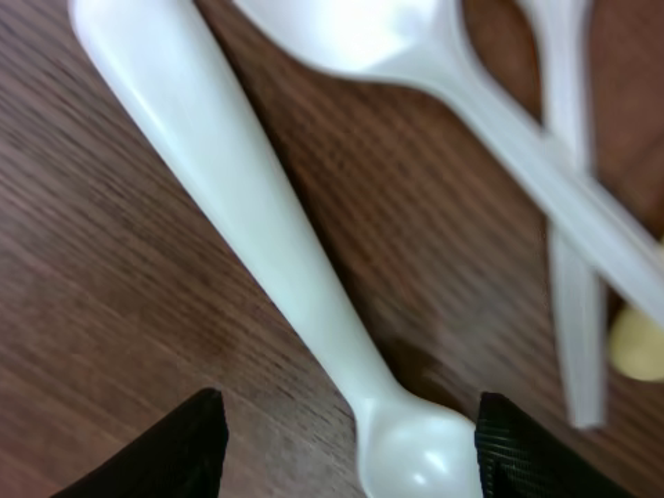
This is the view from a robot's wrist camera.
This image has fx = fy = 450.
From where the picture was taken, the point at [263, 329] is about 0.11 metres away.
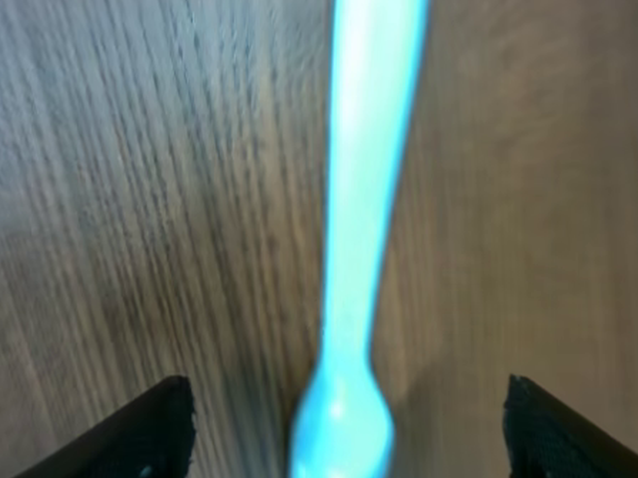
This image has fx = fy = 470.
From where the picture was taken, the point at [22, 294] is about 0.11 metres away.
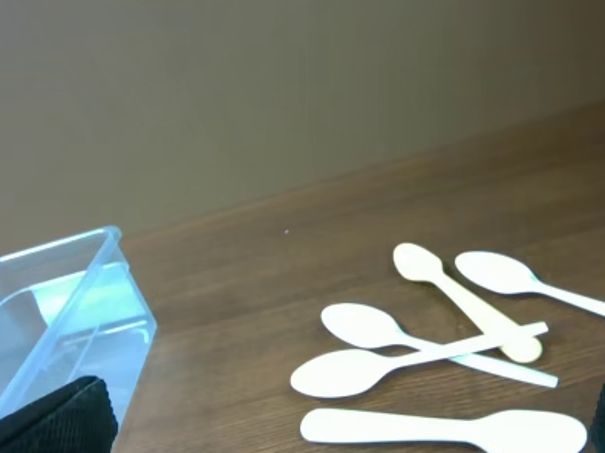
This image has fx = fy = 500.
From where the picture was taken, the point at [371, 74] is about 0.57 metres away.
